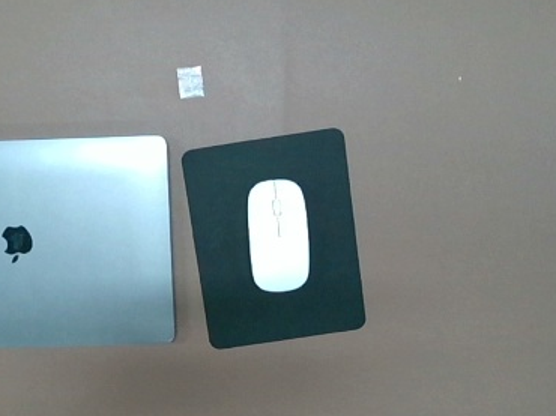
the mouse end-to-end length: 11.5 cm.
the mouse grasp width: 6.0 cm.
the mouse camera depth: 58.8 cm.
